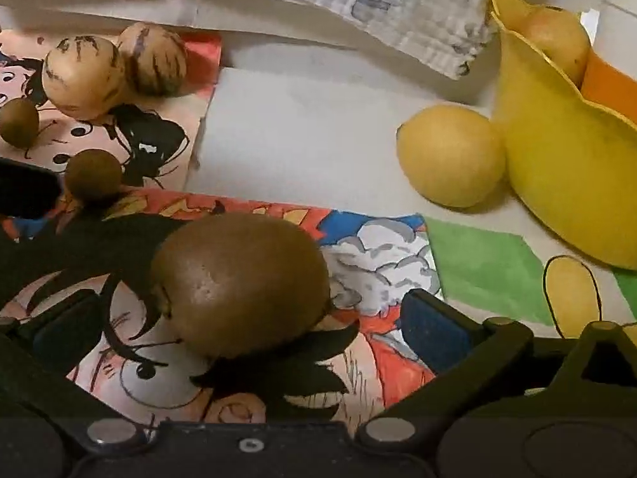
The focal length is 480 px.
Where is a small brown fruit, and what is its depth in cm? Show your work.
Position in the image: (93, 175)
Endpoints: (91, 148), (95, 203)
Size in the image = √((95 - 91)² + (203 - 148)²) = 55 px
Physical size ≈ 2.7 cm
Distance from the camera = focal length × physical size / size in the image = 480 × 2.7 / 55 = 23.6 cm
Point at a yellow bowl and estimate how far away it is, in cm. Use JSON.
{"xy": [595, 211], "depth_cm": 19.4}
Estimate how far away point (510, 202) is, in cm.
26.0
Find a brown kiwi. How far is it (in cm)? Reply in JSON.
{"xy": [239, 282], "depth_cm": 15.1}
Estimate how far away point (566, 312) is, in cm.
19.6
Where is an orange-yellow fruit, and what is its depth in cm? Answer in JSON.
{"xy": [557, 43], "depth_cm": 22.4}
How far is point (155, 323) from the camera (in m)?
0.18
